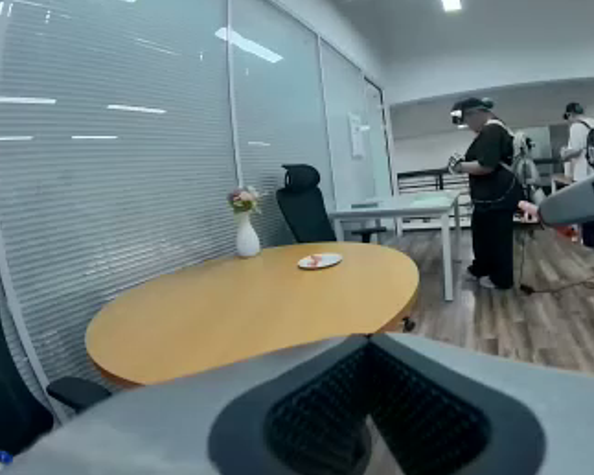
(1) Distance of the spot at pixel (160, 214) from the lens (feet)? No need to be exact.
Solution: 4 feet
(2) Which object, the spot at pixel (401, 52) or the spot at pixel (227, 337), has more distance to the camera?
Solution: The spot at pixel (401, 52)
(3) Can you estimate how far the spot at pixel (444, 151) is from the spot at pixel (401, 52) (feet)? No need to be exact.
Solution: 6 feet
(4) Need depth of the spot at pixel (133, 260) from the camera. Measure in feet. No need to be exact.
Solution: 4 feet
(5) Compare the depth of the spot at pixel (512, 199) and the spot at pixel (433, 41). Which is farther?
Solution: The spot at pixel (433, 41)
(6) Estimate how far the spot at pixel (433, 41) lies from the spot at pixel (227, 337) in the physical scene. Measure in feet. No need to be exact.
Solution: 15 feet
